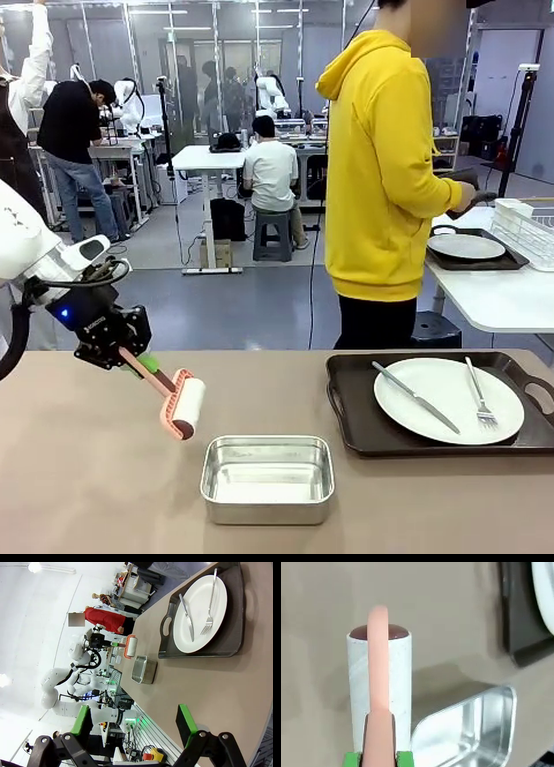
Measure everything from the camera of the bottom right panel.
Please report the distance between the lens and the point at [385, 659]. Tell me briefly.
The depth is 17.6 centimetres.
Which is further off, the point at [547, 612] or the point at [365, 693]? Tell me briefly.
It's the point at [547, 612].
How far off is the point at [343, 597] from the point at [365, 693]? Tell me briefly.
roughly 12.8 centimetres
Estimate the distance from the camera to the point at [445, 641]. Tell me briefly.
It's about 38.7 centimetres away.
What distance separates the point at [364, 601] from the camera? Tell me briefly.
It's roughly 30.4 centimetres from the lens.
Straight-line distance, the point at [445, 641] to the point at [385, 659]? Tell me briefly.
~21.9 centimetres
